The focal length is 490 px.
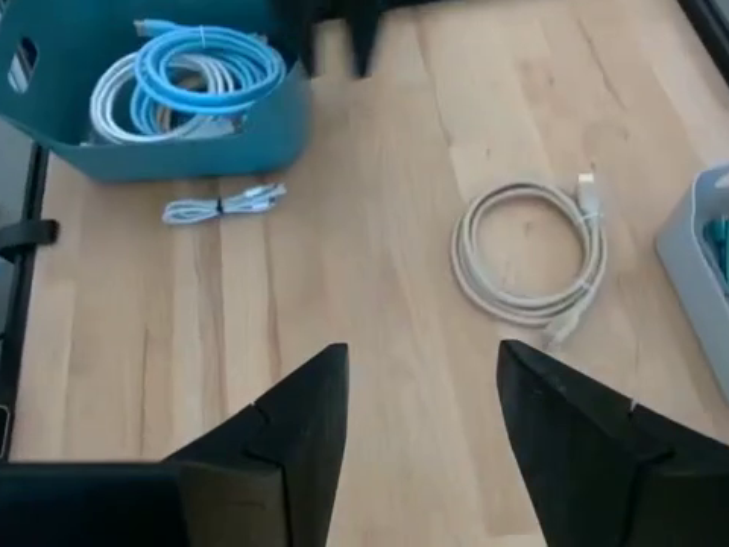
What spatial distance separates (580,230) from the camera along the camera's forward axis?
447 mm

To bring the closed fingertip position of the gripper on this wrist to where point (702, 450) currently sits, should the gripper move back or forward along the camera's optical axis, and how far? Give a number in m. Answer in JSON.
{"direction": "back", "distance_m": 0.050}

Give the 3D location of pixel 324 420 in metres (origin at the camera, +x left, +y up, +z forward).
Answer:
(0.006, -0.023, 0.078)

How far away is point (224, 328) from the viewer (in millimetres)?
439

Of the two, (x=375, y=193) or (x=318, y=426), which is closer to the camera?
(x=318, y=426)

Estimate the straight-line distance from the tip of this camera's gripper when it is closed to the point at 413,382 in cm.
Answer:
30.7

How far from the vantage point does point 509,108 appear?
514 millimetres

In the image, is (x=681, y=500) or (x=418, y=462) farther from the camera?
(x=418, y=462)

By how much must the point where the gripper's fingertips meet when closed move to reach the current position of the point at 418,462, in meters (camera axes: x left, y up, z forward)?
(-0.030, -0.128, 0.272)

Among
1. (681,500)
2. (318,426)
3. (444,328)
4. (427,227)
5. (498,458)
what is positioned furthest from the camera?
(427,227)

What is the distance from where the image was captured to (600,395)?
7.6 cm

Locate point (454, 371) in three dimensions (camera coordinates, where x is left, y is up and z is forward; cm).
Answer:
(-7.5, -8.2, 40.7)

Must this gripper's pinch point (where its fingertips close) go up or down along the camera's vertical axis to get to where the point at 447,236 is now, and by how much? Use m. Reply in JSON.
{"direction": "up", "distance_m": 0.054}

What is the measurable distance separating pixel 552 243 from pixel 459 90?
0.201 metres

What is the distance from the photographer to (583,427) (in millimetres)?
69

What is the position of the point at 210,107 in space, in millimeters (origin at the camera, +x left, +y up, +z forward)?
(136, 147, 437)

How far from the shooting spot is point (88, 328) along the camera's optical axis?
44.9 cm

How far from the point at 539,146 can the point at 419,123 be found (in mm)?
124

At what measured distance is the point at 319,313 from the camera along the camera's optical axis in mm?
438

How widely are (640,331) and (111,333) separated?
463mm

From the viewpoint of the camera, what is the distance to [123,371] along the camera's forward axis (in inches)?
16.95

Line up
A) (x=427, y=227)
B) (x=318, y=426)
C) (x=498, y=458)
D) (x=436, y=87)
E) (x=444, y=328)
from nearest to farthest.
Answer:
(x=318, y=426), (x=498, y=458), (x=444, y=328), (x=427, y=227), (x=436, y=87)

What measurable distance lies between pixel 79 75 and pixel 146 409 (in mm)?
362

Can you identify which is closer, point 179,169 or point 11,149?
point 179,169

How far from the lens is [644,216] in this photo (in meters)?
0.450

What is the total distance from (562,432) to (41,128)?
54.8cm

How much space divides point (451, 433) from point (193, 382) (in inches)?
8.69
